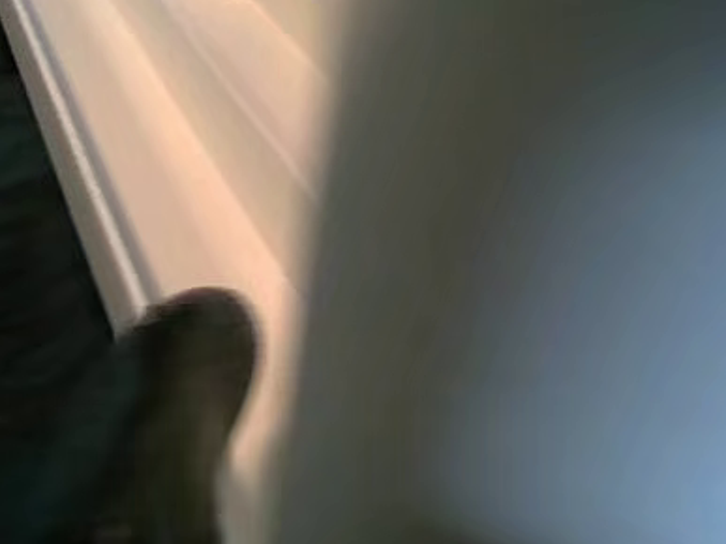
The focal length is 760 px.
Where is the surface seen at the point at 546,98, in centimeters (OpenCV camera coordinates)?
(1.2, -1.1, 4.9)

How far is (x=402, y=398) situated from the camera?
0.193ft

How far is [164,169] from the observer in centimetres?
20.8

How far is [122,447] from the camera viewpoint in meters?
0.067

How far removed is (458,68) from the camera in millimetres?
75

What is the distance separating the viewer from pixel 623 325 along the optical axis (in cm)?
5.3

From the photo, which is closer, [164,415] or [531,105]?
[531,105]

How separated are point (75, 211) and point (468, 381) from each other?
17.4 centimetres

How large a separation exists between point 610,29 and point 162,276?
0.471ft

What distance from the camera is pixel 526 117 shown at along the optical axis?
0.050 m

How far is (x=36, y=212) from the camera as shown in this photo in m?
0.218

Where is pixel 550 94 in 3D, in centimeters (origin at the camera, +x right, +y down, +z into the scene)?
(1.2, -1.2, 4.9)

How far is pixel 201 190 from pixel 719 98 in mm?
172

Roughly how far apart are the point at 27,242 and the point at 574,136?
19.3 centimetres

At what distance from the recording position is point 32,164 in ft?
0.771

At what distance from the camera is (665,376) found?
2.11 inches

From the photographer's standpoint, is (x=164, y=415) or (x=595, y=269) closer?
(x=595, y=269)

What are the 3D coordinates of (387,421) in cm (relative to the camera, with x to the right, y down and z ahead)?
(0.2, 1.2, 6.1)

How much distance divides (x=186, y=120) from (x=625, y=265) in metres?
0.200
